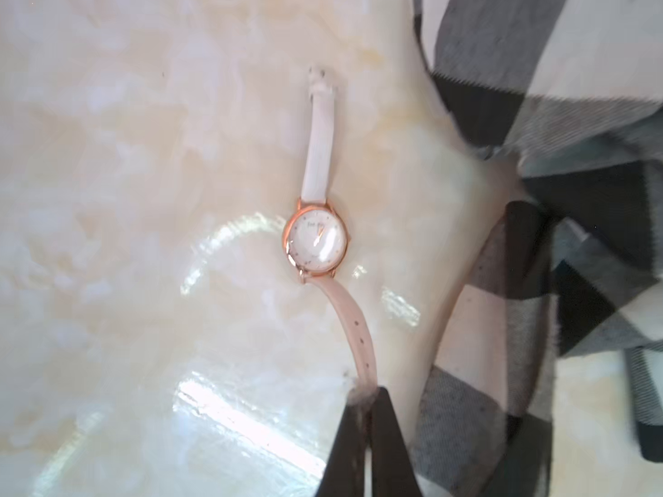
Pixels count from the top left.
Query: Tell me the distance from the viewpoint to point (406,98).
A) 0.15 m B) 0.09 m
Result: A)
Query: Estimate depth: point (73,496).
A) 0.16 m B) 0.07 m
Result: A)
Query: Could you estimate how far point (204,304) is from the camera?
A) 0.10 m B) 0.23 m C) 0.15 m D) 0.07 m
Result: C)
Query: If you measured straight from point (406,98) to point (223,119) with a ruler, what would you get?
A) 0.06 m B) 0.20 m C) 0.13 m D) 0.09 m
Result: D)
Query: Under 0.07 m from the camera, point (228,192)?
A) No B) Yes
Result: A)
